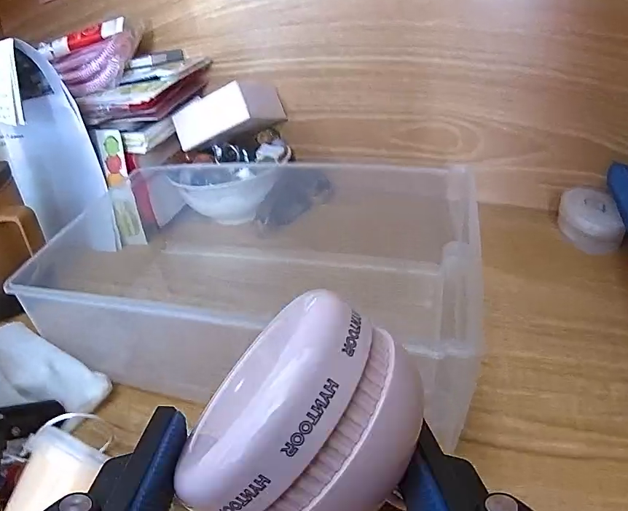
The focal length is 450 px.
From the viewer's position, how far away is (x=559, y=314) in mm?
270

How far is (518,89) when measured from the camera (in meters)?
0.33

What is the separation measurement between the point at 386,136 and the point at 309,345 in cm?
34.3

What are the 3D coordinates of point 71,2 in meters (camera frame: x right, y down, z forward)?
(-0.259, -0.290, 0.389)

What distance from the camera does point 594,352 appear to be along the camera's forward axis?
0.784ft

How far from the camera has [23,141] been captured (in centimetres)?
35.7

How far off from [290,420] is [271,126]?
1.191ft

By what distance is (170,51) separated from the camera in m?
0.39

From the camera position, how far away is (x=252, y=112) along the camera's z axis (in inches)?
13.73

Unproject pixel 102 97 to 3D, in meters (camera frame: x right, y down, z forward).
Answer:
(-0.172, -0.136, 0.329)

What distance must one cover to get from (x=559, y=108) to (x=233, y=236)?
11.77 inches

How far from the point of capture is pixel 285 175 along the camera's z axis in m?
0.31

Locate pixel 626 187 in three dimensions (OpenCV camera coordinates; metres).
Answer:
(0.249, -0.061, 0.295)

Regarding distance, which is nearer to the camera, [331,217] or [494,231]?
[331,217]

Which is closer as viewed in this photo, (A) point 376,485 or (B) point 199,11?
(A) point 376,485

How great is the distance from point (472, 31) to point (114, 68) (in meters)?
0.30

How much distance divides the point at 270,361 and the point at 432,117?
0.34 metres

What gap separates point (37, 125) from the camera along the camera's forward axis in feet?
1.10

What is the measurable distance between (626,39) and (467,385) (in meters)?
0.32

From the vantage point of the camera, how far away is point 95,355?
0.24 meters

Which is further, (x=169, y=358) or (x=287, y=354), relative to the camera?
(x=169, y=358)

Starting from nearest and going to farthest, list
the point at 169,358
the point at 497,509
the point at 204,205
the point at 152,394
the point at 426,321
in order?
1. the point at 497,509
2. the point at 169,358
3. the point at 152,394
4. the point at 426,321
5. the point at 204,205

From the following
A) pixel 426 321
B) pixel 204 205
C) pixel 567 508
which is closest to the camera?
pixel 567 508
